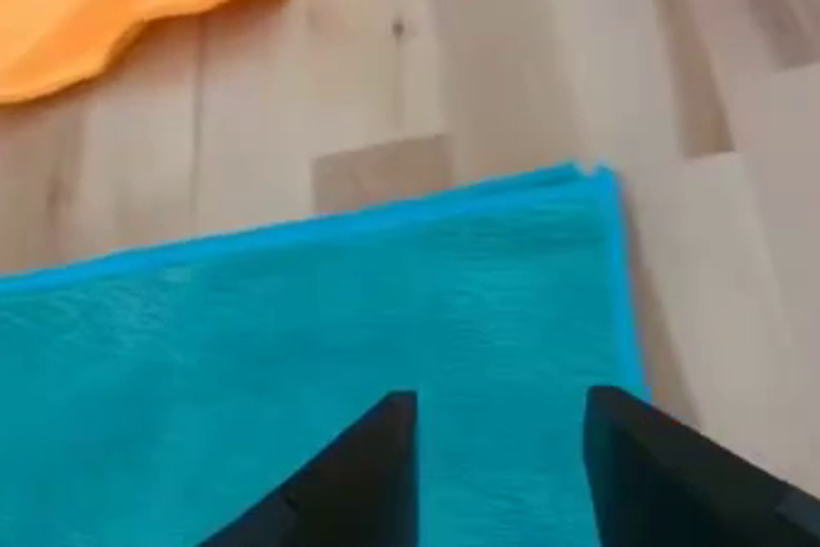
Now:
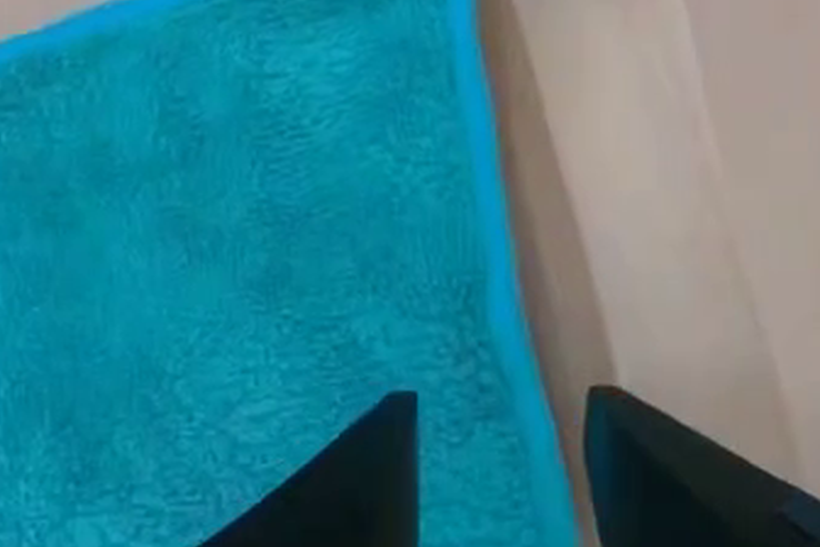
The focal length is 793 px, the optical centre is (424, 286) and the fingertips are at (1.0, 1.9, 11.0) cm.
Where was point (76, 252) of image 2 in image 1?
[274, 414]
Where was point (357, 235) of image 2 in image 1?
[529, 424]
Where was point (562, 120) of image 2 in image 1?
[686, 351]
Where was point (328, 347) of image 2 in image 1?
[503, 511]
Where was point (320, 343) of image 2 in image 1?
[496, 507]
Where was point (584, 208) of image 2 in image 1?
[707, 418]
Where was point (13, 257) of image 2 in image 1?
[214, 412]
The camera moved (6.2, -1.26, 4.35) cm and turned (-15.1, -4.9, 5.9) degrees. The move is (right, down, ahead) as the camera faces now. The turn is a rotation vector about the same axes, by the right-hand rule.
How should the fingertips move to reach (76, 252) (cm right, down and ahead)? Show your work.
In image 1: (274, 414)
Lens distortion: small
With the camera's turn undone = (274, 414) rotated by (15.1, 4.9, -5.9) degrees = (348, 215)
Shift in x = 348 - 76 = 272 px
Pixels from centre = 348 - 424 = -76 px
Depth = (focal length * move right - pixels from centre * move ahead) / shift = (793 * 6.2 - (-76) * 4.35) / 272 = (4916.6 - (-330.6)) / 272 = 5247.2 / 272 = 19.3 cm
Right of the camera = (x - centre x) * depth / focal length = (76 - 424) * 19.3 / 793 = -8.5 cm
Down from the camera = (y - centre y) * depth / focal length = (252 - 286) * 19.3 / 793 = -0.8 cm
From the fingertips = (right, down, depth) - fingertips = (-8.5, -0.8, 19.3) - (1.0, 1.9, 11.0) = (-9.5, -2.7, 8.3) cm
If I closed now, would that point be between the fingertips? no
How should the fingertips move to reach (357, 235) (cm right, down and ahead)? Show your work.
In image 1: (529, 424)
Lens distortion: small
With the camera's turn undone = (529, 424) rotated by (15.1, 4.9, -5.9) degrees = (601, 199)
Shift in x = 601 - 357 = 244 px
Pixels from centre = 601 - 424 = 177 px
Depth = (focal length * move right - pixels from centre * move ahead) / shift = (793 * 6.2 - 177 * 4.35) / 244 = (4916.6 - 769.95) / 244 = 4146.65 / 244 = 17.0 cm
Right of the camera = (x - centre x) * depth / focal length = (357 - 424) * 17.0 / 793 = -1.4 cm
Down from the camera = (y - centre y) * depth / focal length = (235 - 286) * 17.0 / 793 = -1.1 cm
From the fingertips = (right, down, depth) - fingertips = (-1.4, -1.1, 17.0) - (1.0, 1.9, 11.0) = (-2.4, -3.0, 6.0) cm
If I closed now, would that point be between the fingertips? no
